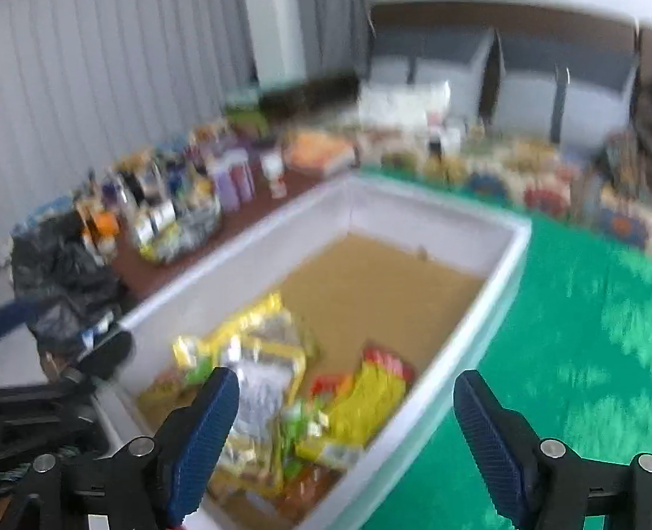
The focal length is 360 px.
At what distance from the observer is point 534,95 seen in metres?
1.077

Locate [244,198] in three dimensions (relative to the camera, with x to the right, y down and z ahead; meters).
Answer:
(-0.226, -0.184, 0.980)

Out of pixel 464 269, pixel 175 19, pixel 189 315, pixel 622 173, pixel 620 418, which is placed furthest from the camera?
pixel 175 19

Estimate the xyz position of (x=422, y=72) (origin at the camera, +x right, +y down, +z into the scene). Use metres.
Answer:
(0.397, -0.818, 1.347)

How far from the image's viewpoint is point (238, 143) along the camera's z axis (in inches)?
39.23

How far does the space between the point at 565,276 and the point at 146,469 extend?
1.876 feet

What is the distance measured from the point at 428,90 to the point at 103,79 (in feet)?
8.258

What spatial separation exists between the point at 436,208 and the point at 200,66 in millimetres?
3138

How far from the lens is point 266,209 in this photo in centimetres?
92.5

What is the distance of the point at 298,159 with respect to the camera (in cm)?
110.0

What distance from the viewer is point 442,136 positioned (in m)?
1.079

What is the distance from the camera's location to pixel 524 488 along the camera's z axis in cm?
6.3

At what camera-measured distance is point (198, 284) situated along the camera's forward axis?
43.1 centimetres

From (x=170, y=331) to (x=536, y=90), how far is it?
1.368m

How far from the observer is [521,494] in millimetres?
63

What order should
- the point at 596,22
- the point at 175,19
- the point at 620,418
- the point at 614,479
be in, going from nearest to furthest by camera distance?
the point at 614,479 → the point at 620,418 → the point at 596,22 → the point at 175,19

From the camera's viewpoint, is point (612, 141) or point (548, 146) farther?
point (548, 146)

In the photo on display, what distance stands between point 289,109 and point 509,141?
99.0 cm

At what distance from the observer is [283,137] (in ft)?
4.134

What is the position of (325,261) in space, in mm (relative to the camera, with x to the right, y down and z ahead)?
(0, -5, 558)

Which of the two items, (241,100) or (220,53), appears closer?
(241,100)

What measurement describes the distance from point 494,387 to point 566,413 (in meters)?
0.090

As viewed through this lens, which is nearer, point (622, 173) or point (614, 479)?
point (614, 479)
